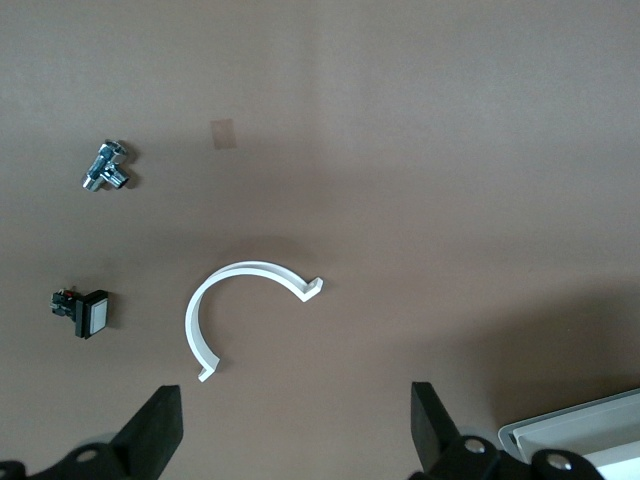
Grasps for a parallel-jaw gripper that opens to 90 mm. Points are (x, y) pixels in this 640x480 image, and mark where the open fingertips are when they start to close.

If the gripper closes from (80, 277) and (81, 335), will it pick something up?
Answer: Yes

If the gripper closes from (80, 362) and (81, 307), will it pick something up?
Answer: No

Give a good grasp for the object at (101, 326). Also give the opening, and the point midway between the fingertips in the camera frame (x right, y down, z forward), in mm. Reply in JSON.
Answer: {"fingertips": [[83, 278], [90, 340]], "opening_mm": 84, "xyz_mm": [-287, 80, 468]}

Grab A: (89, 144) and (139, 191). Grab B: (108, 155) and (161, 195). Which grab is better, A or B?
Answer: A

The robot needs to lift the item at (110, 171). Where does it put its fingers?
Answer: [[91, 155], [136, 188]]

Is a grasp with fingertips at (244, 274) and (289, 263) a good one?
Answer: No

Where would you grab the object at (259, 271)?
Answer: [[203, 269], [220, 287]]

